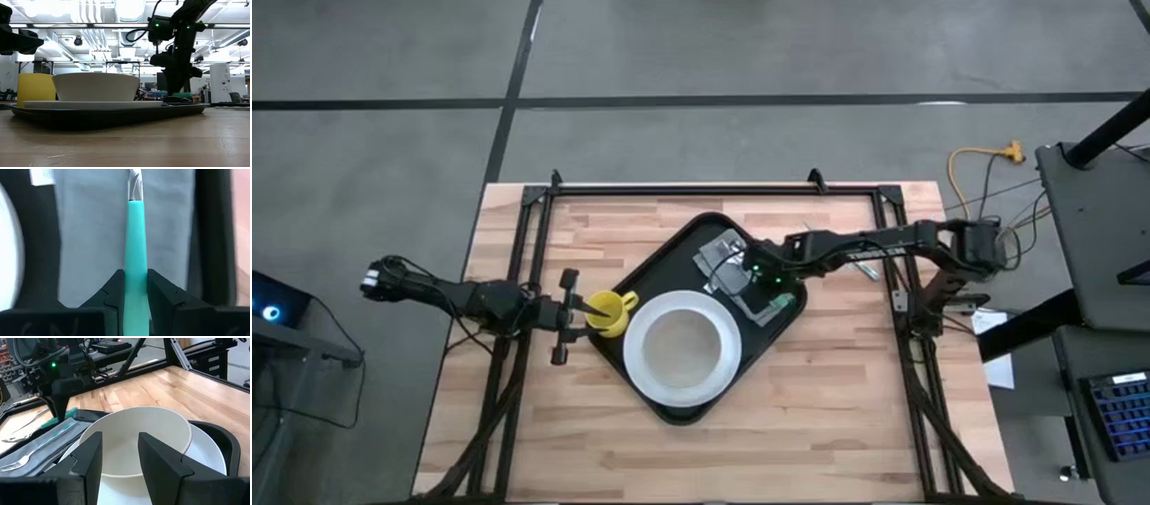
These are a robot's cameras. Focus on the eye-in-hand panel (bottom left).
Operator: how far to the fork located at (24, 460) from gripper tips in each direction
Reply in plain English.
Robot: Shift 191 mm to the left, 193 mm down and 241 mm forward.
